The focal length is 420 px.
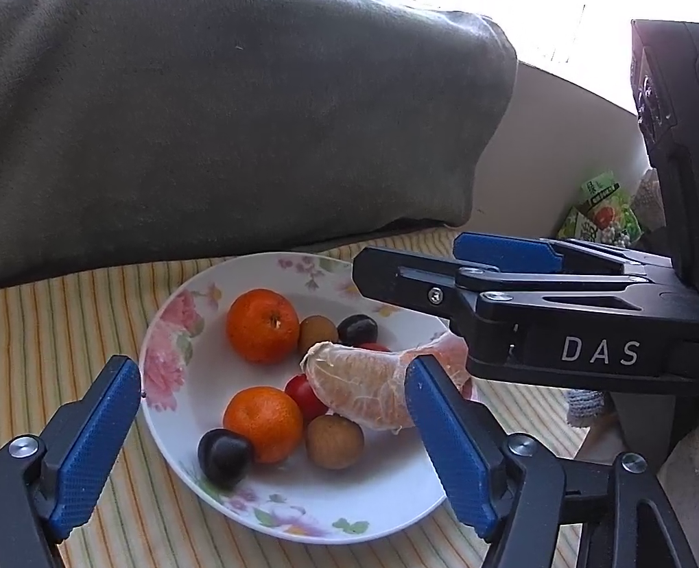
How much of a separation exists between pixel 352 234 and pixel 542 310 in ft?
0.839

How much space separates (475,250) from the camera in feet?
0.693

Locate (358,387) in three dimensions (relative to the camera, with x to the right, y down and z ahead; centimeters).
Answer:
(0.5, 4.7, 18.8)

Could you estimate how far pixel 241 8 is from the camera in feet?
0.588

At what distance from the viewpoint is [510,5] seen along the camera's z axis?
48.72 inches

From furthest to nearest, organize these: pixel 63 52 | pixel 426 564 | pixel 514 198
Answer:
pixel 514 198, pixel 426 564, pixel 63 52

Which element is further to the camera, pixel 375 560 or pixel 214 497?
pixel 375 560

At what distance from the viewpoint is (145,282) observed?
23.6 centimetres

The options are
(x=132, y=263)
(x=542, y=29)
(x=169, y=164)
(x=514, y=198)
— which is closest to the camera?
(x=169, y=164)

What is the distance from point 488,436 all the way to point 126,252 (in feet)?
0.776

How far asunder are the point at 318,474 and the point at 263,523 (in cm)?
4.9

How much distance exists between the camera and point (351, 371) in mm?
188

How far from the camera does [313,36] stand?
0.696ft

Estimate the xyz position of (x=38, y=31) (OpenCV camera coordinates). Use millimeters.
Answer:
(-135, -113, 124)

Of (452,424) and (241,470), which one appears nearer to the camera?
(452,424)

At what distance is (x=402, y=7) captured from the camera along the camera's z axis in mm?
246

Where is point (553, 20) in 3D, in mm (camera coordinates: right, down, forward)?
(924, -1055, 1375)

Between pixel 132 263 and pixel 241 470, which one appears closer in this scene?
pixel 241 470

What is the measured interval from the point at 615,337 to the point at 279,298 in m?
0.175

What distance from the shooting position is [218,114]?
213mm

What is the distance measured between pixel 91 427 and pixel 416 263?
10.6cm

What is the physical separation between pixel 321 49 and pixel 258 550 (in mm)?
266

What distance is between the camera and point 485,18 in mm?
303
